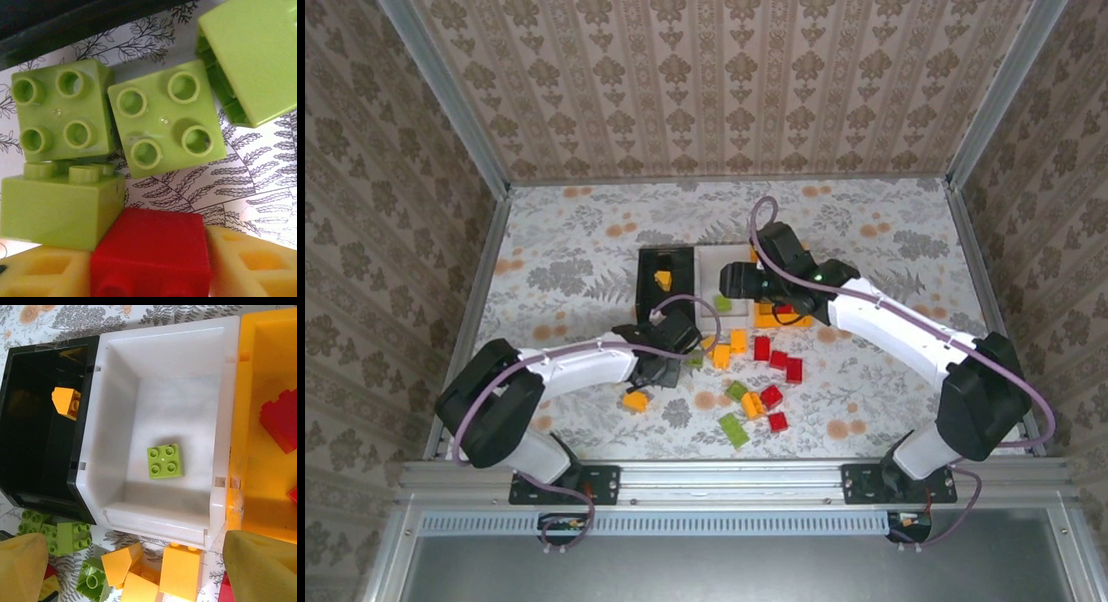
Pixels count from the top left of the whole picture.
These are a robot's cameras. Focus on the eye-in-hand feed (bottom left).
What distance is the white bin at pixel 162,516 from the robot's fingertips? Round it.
Around 13 cm
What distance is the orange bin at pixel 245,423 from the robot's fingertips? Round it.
Around 12 cm
